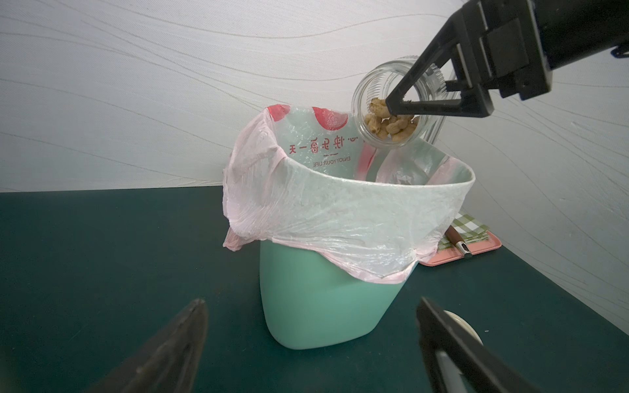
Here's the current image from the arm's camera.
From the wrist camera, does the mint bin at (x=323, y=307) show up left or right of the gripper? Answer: For the mint bin at (x=323, y=307), it's right.
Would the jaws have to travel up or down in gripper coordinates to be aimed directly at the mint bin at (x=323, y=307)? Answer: Move down.
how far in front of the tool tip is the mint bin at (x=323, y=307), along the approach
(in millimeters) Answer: 97 mm.
